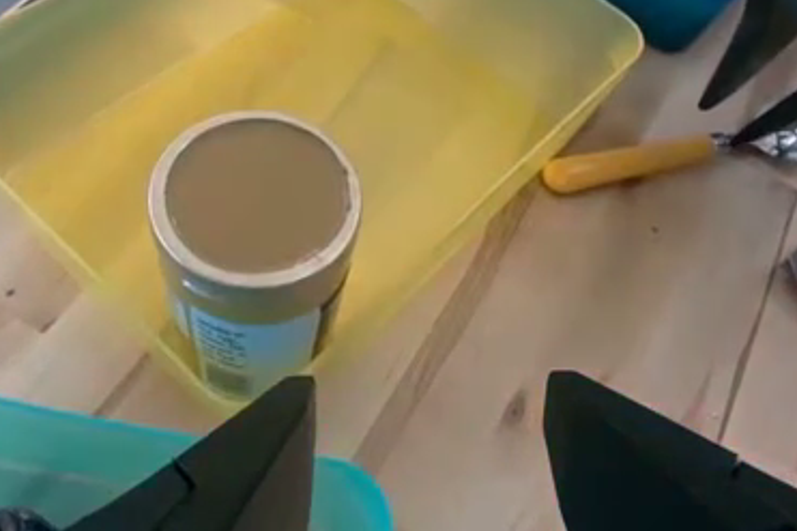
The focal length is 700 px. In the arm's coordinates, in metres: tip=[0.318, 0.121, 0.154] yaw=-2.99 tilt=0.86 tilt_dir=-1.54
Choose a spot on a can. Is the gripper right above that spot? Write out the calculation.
Can: at (252, 233)
Going straight down, the gripper lands at: (356, 524)
Offset right in the picture ≈ -0.035 m
Offset up in the picture ≈ 0.065 m
Picture right, in the arm's axes = (cos(yaw), sin(yaw)) = (cos(-2.99), sin(-2.99)) = (-0.989, -0.151)
Picture up, in the arm's axes = (-sin(yaw), cos(yaw)) = (0.151, -0.989)
Move = offset right × picture right + offset up × picture up = -0.035 × (-0.989, -0.151) + 0.065 × (0.151, -0.989) = (0.044, -0.059) m
New position = tip + move = (0.318, 0.121) + (0.044, -0.059) = (0.362, 0.062) m
Length of the move = √(0.044² + (-0.059)²) = 0.074 m
Lined up (within 0.02 m)? 0.074 ≥ 0.02, so no
